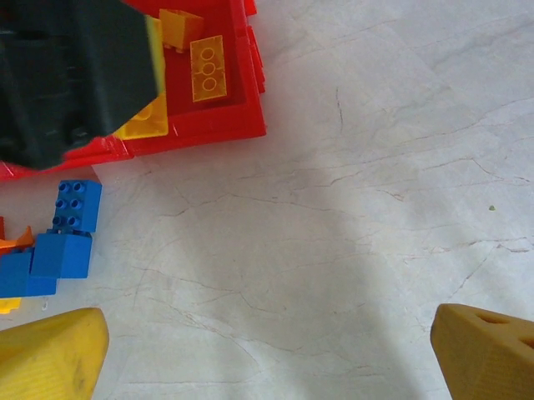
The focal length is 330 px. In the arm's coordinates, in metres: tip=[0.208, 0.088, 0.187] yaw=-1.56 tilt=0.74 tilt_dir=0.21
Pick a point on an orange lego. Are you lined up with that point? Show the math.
Orange lego: pixel (209, 71)
Spot straight below the gripper: (307, 300)
Error right in the image ≈ -0.080 m
Error up in the image ≈ 0.203 m
Image right, in the arm's axes = (cos(yaw), sin(yaw)) = (cos(-1.56), sin(-1.56)) = (0.011, -1.000)
Image up, in the arm's axes = (-sin(yaw), cos(yaw)) = (1.000, 0.011)
Move = error right × image right + error up × image up = -0.080 × (0.011, -1.000) + 0.203 × (1.000, 0.011) = (0.202, 0.082) m
Goal = tip + move = (0.208, 0.088) + (0.202, 0.082) = (0.410, 0.170) m
Length of the move = √(0.202² + 0.082²) = 0.218 m
Lined up (within 0.02 m)? 0.218 ≥ 0.02, so no
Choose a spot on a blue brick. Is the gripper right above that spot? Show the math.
Blue brick: pixel (17, 283)
Spot straight below the gripper: (307, 300)
Error right in the image ≈ -0.247 m
Error up in the image ≈ 0.015 m
Image right, in the arm's axes = (cos(yaw), sin(yaw)) = (cos(-1.56), sin(-1.56)) = (0.011, -1.000)
Image up, in the arm's axes = (-sin(yaw), cos(yaw)) = (1.000, 0.011)
Move = error right × image right + error up × image up = -0.247 × (0.011, -1.000) + 0.015 × (1.000, 0.011) = (0.012, 0.247) m
Goal = tip + move = (0.208, 0.088) + (0.012, 0.247) = (0.220, 0.335) m
Length of the move = √(0.012² + 0.247²) = 0.247 m
Lined up (within 0.02 m)? 0.247 ≥ 0.02, so no
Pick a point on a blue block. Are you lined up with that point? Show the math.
Blue block: pixel (78, 197)
Spot straight below the gripper: (307, 300)
Error right in the image ≈ -0.206 m
Error up in the image ≈ 0.092 m
Image right, in the arm's axes = (cos(yaw), sin(yaw)) = (cos(-1.56), sin(-1.56)) = (0.011, -1.000)
Image up, in the arm's axes = (-sin(yaw), cos(yaw)) = (1.000, 0.011)
Move = error right × image right + error up × image up = -0.206 × (0.011, -1.000) + 0.092 × (1.000, 0.011) = (0.090, 0.207) m
Goal = tip + move = (0.208, 0.088) + (0.090, 0.207) = (0.298, 0.295) m
Length of the move = √(0.090² + 0.207²) = 0.226 m
Lined up (within 0.02 m)? 0.226 ≥ 0.02, so no
